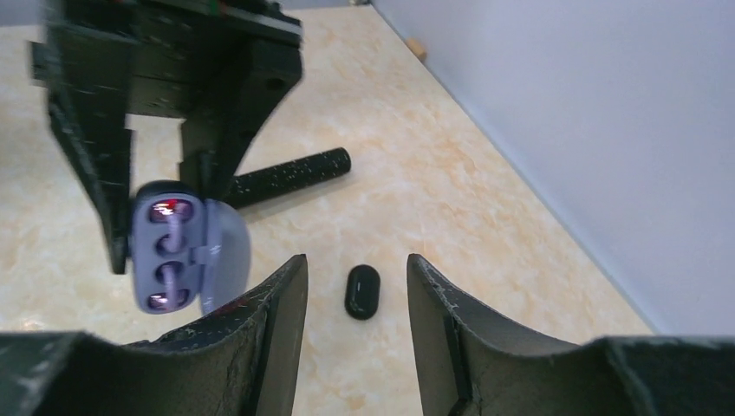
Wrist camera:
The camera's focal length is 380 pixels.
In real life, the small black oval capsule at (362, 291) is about 63 millimetres long.
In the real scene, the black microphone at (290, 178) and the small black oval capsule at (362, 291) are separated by 171 millimetres, point to point.
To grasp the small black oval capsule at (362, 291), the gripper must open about 38 millimetres.
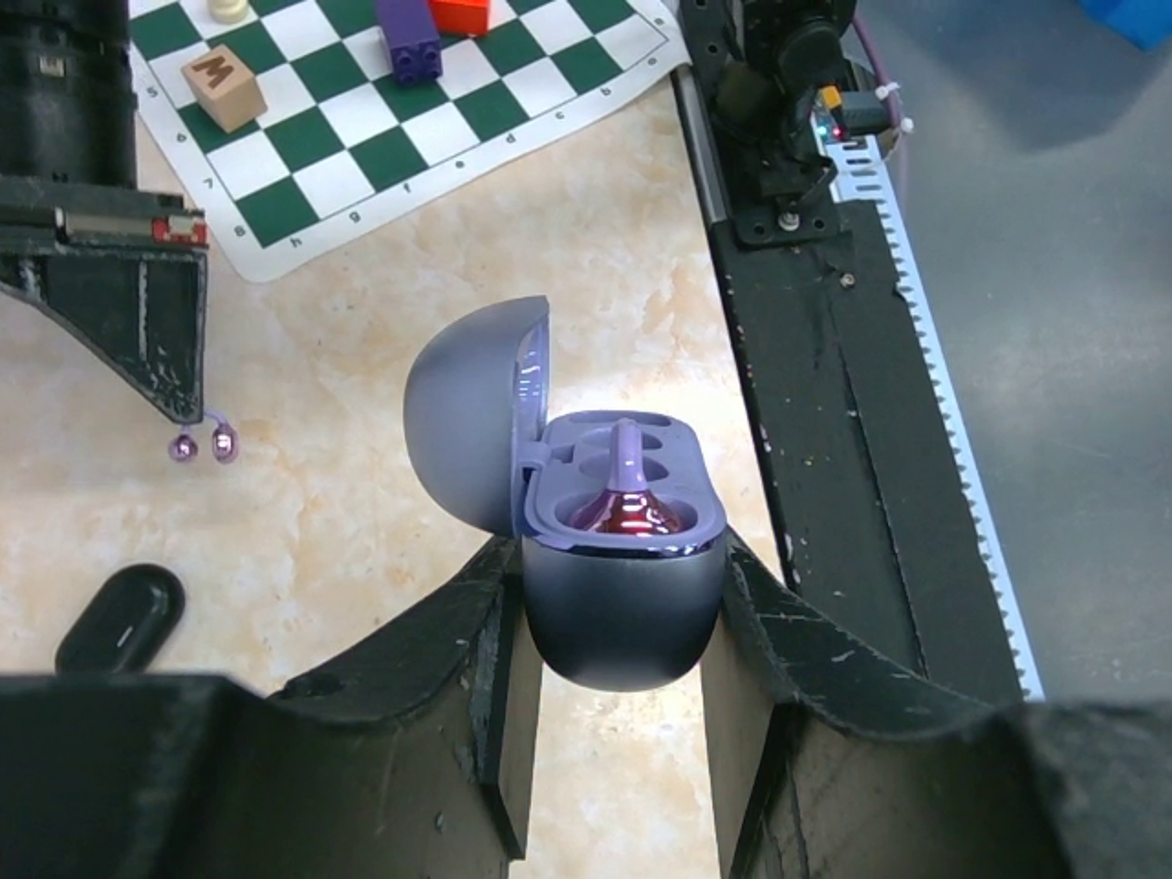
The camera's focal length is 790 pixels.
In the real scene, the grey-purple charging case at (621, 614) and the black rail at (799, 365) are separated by 409 millimetres, point to point.
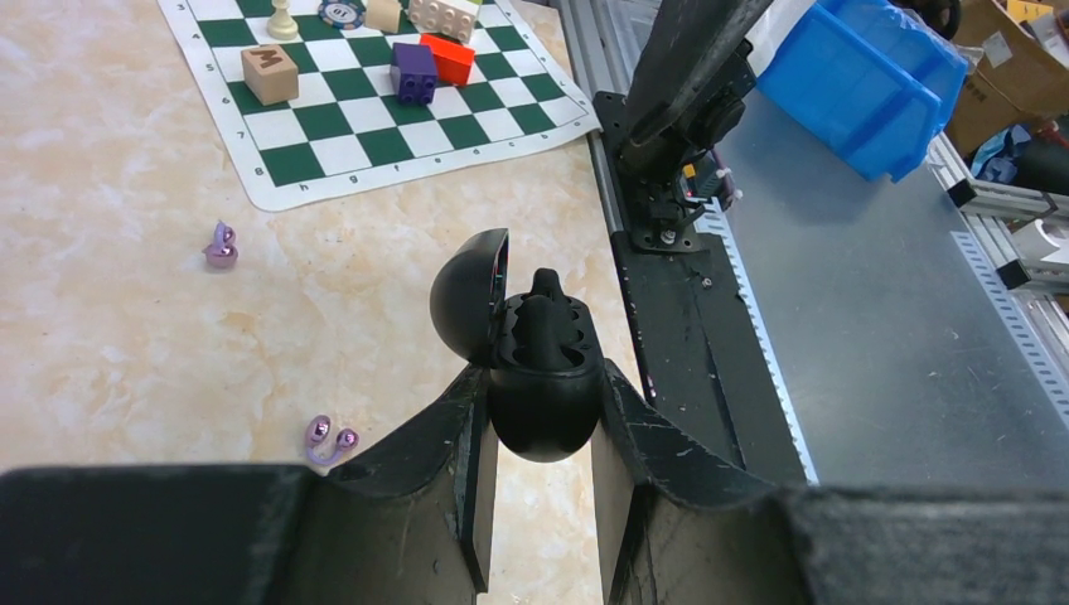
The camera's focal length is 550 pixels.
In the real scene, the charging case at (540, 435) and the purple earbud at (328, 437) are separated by 254 millimetres, point to point.
